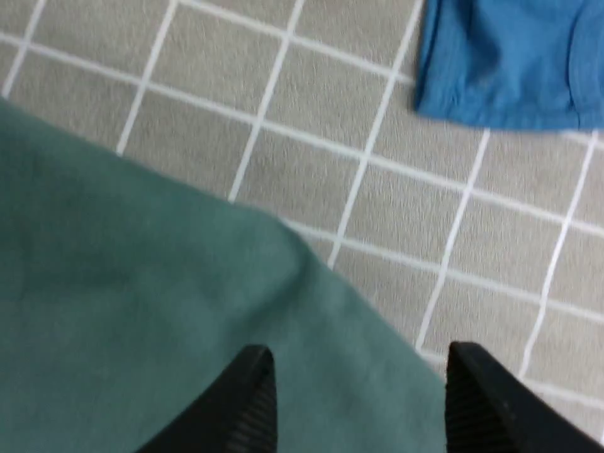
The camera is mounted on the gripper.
Q1. How far is pixel (274, 323) from where the picture was taken? (Unit: cm) A rough figure will do. Answer in JSON.
A1. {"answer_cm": 23}

Q2. Which sits further from the lens, pixel (85, 304) or pixel (233, 416)? Answer in JSON.
A2. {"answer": "pixel (85, 304)"}

Q3. Checking: how far is pixel (143, 137) from my camera right now? (Unit: cm) A rough figure will do. Answer in JSON.
A3. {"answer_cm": 23}

Q4. I'd like the distance from the camera to pixel (152, 344). (Unit: cm) A rough figure will do. Answer in JSON.
A4. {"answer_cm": 23}

Q5. How far would I have to move to get from pixel (453, 391) to pixel (85, 304) in a straight line? (Unit: cm) A rough figure will do. Answer in JSON.
A5. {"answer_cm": 16}

